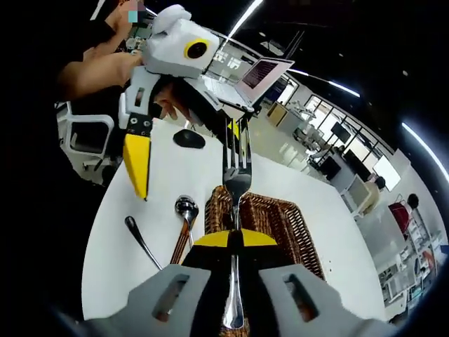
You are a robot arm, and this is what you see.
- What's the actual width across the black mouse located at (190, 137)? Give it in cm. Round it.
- My estimate is 6 centimetres.
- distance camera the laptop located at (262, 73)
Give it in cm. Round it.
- I'd say 53 centimetres.
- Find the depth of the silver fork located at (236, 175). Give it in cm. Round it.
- Close to 13 centimetres.
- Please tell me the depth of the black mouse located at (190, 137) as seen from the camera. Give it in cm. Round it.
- Depth: 42 centimetres.
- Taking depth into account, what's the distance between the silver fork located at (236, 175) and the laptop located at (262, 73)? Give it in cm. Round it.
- approx 57 centimetres
